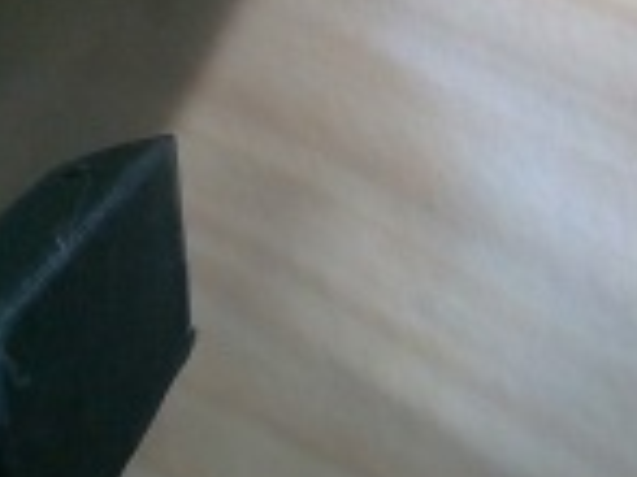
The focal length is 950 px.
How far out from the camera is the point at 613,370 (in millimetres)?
114

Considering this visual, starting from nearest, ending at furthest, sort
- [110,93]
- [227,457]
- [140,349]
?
[140,349] → [227,457] → [110,93]

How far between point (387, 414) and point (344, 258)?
0.073 ft

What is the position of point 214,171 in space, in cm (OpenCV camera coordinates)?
(-1.5, -1.0, 14.1)

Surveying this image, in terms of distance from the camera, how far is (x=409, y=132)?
0.445ft

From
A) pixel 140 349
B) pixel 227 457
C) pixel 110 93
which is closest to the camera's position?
pixel 140 349

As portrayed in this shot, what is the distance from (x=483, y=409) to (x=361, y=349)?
0.018 meters

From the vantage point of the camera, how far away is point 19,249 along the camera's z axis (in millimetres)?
76

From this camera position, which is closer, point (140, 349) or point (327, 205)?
point (140, 349)

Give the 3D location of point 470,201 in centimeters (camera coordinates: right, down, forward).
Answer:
(2.1, -0.5, 12.9)

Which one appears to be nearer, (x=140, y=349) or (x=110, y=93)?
(x=140, y=349)

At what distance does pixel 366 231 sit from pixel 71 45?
0.062 metres

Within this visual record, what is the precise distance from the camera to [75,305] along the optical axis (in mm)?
78

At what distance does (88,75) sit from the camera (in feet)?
0.506

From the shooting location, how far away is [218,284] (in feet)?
0.436

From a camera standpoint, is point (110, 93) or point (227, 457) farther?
point (110, 93)

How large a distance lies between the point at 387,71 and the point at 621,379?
57mm

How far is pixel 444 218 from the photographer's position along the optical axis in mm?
129

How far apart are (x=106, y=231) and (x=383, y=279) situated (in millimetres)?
53

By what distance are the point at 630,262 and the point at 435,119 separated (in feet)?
0.115

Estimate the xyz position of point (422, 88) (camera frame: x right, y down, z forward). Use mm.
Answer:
(16, -22, 138)

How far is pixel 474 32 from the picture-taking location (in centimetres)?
14.0

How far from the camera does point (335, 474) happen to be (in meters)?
0.118
